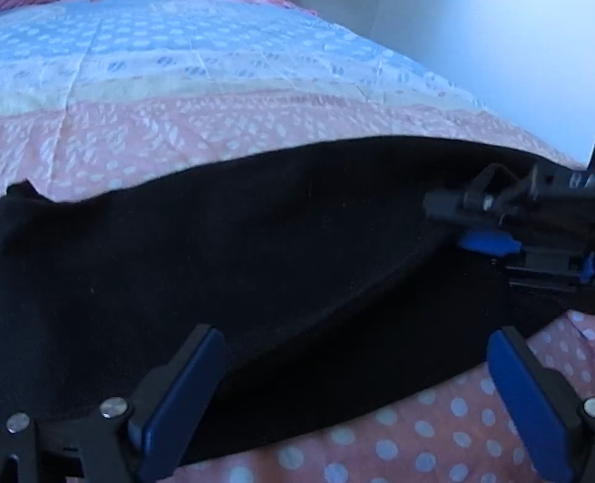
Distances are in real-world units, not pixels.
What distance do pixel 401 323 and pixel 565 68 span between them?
1551mm

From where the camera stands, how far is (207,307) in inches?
6.73

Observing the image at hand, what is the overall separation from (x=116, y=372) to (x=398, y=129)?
37.8 cm

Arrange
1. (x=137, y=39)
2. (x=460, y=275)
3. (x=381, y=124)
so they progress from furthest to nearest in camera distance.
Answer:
(x=137, y=39) → (x=381, y=124) → (x=460, y=275)

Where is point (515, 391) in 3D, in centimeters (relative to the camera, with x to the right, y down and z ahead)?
(5.6, 4.1, 8.3)

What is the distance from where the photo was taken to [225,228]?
204mm

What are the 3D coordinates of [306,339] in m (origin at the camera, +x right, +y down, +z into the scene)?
(0.003, 0.044, 0.167)

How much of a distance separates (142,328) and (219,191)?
0.312ft

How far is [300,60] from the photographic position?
60.5 centimetres

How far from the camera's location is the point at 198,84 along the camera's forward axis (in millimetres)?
422

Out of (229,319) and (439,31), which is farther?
(439,31)

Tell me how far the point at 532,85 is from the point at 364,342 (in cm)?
161.4

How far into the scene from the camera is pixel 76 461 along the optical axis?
62 mm

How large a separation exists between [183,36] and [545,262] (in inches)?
27.21

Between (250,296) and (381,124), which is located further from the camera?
(381,124)

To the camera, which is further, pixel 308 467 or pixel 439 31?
pixel 439 31

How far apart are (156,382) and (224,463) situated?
71 mm

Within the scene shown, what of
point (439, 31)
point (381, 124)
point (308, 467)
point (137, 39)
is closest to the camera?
point (308, 467)

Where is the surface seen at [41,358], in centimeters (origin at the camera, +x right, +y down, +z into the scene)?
(-11.5, 5.1, 13.3)

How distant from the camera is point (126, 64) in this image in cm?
44.8

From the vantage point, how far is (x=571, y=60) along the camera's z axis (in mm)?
1079

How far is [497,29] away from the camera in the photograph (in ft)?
4.407

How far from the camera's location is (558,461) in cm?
5.4
